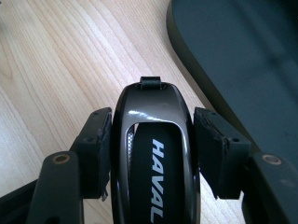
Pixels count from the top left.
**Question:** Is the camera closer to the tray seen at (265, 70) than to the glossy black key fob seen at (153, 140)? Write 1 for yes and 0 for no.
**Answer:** 0

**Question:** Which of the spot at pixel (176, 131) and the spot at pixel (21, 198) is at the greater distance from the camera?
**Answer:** the spot at pixel (176, 131)

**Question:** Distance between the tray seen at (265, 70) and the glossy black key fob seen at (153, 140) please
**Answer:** About 207 millimetres, straight-line.

